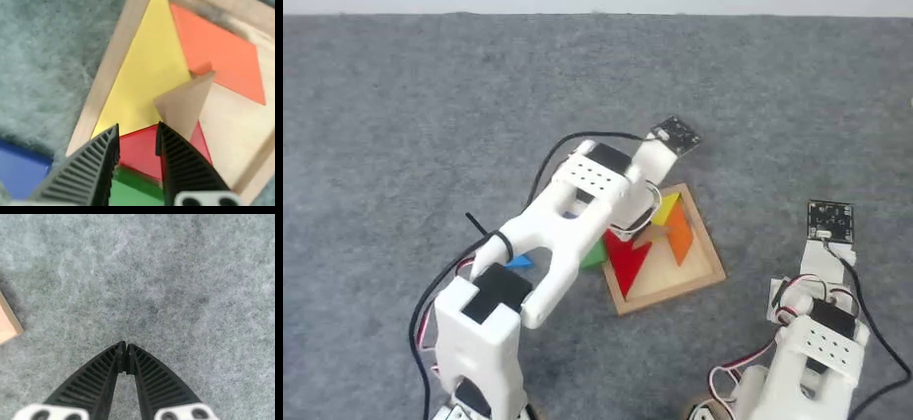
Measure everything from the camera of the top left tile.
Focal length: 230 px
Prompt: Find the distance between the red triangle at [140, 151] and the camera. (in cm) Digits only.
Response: 12.1

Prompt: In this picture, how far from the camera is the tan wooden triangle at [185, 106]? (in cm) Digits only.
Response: 10.7

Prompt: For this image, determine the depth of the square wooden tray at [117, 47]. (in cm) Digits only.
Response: 10.6

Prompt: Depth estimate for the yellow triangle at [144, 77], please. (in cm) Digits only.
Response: 10.8

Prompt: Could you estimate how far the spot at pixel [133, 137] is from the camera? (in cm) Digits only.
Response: 11.8

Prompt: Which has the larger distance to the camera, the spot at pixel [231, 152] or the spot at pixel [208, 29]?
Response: spot at pixel [231, 152]

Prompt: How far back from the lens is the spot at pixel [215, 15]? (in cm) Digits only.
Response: 10.5

